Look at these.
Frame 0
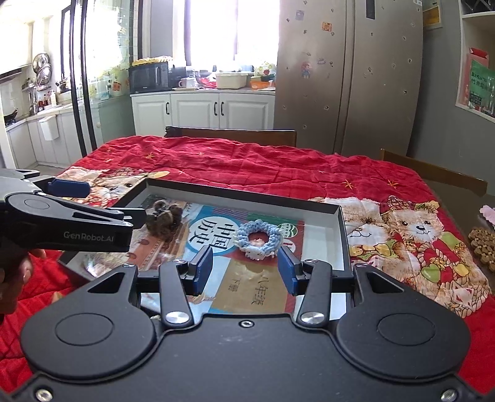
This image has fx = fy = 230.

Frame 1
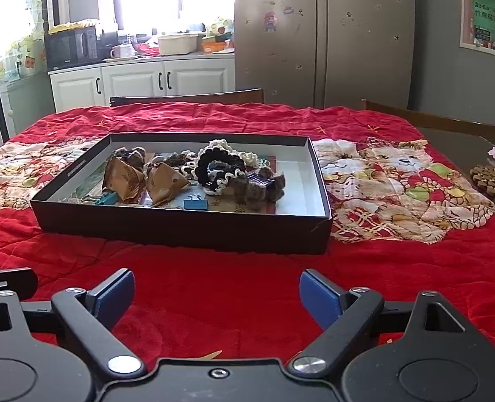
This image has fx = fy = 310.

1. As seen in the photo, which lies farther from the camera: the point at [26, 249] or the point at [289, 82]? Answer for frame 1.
The point at [289, 82].
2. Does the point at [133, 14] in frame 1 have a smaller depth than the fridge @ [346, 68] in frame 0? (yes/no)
No.
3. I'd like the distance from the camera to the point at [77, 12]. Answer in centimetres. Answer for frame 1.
187.9 cm.
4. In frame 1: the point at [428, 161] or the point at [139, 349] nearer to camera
The point at [139, 349].
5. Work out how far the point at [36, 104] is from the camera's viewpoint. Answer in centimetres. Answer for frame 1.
183.1 cm.
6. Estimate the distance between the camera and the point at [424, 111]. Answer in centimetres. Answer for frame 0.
104.2 cm.
